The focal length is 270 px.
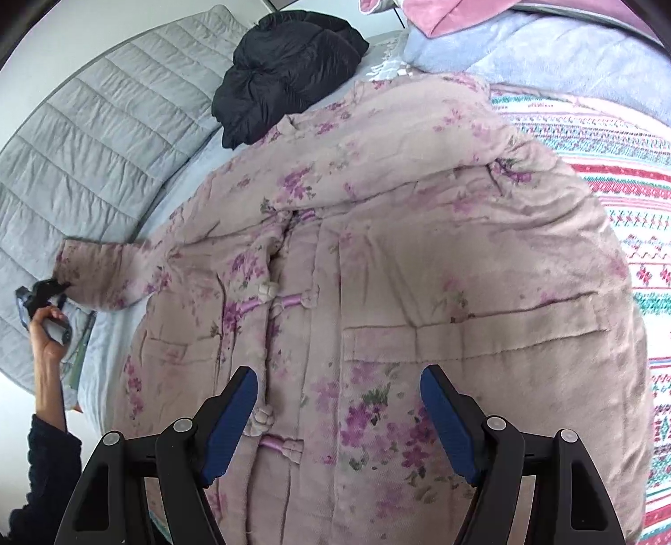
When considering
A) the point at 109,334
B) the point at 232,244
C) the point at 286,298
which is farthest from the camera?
the point at 109,334

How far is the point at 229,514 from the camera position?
5.06 inches

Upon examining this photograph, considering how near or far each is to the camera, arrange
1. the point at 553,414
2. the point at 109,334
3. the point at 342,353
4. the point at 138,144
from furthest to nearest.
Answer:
1. the point at 138,144
2. the point at 109,334
3. the point at 342,353
4. the point at 553,414

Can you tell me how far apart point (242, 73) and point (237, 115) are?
0.445ft

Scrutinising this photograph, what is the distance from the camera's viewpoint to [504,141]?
6.96 inches

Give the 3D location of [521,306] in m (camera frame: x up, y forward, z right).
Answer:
(-0.018, 0.132, 0.109)

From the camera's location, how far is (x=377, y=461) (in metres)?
0.13

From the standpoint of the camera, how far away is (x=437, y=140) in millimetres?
206

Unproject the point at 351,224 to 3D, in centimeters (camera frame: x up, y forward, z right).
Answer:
(4.2, 23.8, 1.4)

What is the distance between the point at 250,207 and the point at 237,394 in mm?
262

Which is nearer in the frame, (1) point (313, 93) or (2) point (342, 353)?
(2) point (342, 353)

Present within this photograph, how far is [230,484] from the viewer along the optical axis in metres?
0.14

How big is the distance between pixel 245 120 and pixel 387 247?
521mm

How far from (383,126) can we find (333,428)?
0.834ft

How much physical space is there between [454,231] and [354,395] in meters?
0.13

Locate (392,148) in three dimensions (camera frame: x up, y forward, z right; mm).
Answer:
(113, 228, 51)

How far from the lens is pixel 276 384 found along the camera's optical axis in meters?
0.19

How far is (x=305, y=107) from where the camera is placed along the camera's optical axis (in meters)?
0.54

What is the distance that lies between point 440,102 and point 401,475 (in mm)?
312

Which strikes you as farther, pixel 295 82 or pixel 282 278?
pixel 295 82

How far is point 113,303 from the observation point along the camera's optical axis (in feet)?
1.53

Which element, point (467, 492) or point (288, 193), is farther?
point (288, 193)

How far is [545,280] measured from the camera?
0.13m
